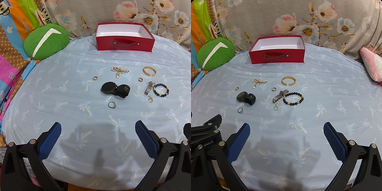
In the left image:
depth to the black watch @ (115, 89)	26.5 cm
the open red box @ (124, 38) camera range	37.6 cm
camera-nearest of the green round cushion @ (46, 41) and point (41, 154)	point (41, 154)
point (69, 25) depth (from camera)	52.9 cm
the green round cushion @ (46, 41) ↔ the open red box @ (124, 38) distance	51.3 cm
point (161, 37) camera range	44.8 cm
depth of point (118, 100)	25.9 cm
